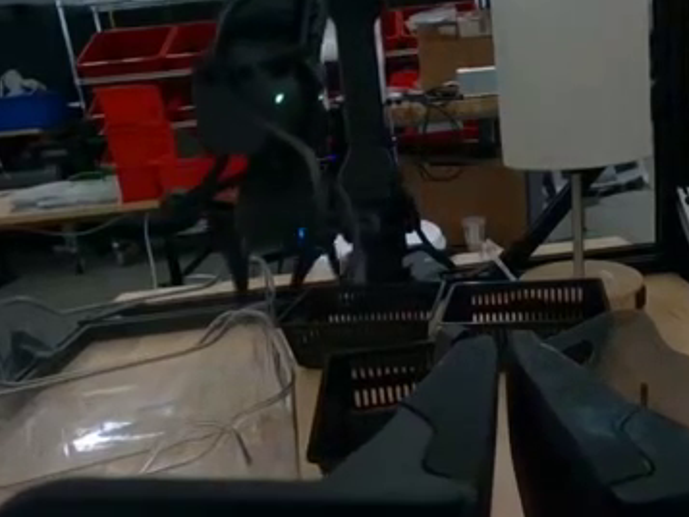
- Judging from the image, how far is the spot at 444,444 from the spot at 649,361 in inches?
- 18.4 inches
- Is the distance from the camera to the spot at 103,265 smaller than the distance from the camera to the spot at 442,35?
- No
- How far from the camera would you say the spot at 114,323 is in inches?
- 32.1 inches
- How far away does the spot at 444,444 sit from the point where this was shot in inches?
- 2.6 inches
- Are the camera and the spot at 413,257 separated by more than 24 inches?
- Yes
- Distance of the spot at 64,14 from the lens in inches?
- 183.3 inches
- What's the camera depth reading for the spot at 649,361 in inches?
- 18.4 inches
